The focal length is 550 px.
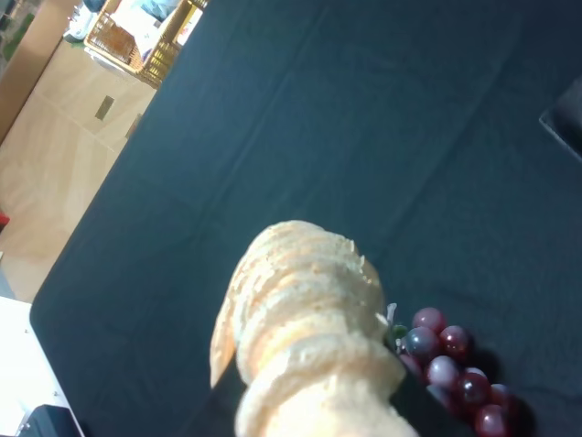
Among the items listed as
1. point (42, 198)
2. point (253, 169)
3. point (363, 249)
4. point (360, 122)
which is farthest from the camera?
point (42, 198)

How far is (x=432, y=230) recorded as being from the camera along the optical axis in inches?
14.40

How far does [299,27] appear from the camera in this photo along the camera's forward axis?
0.55 metres

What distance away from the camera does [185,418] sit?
0.43 metres

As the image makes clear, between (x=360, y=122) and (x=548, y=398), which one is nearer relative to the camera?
(x=548, y=398)

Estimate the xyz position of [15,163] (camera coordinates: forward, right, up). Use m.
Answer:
(2.942, -1.460, 0.290)

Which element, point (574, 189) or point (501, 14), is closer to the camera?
point (574, 189)

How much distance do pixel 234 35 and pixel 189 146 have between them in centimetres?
13.8

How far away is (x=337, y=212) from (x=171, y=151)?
9.97 inches

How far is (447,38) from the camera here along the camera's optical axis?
1.391 feet

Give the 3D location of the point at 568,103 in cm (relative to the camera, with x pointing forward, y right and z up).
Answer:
(31.9, 15.8, 6.5)

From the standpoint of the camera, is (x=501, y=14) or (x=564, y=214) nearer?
(x=564, y=214)

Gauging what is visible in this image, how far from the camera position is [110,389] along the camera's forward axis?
0.51 meters

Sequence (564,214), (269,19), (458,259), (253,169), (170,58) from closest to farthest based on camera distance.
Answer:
(564,214)
(458,259)
(253,169)
(269,19)
(170,58)

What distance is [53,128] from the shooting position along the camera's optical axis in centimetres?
281.0

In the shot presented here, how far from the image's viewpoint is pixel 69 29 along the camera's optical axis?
161.4cm

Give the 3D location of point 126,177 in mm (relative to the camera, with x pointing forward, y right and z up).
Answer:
(639, -190, 48)

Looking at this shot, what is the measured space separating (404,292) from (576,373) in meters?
0.11

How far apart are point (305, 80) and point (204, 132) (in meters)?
0.13

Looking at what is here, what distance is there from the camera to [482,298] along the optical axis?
32.7 cm

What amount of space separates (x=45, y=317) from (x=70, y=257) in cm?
7.2

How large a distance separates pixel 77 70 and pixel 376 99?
2.84 metres

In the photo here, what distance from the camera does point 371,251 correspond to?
38.9 centimetres
